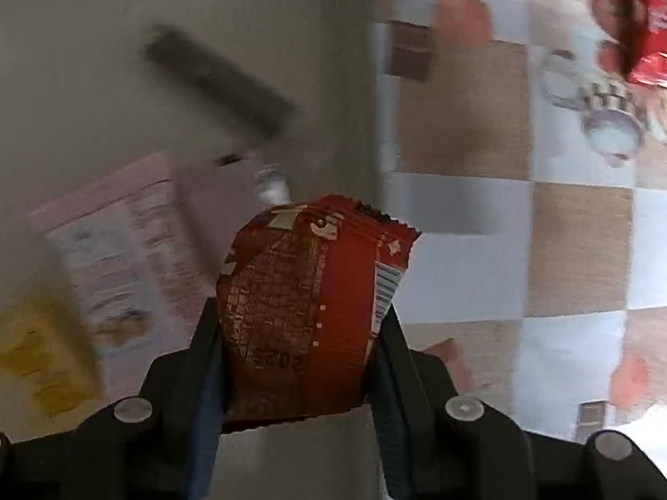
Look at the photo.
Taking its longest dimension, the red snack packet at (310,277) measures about 5.4cm.
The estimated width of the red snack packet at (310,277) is 3.4cm.
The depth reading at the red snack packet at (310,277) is 10.4cm.
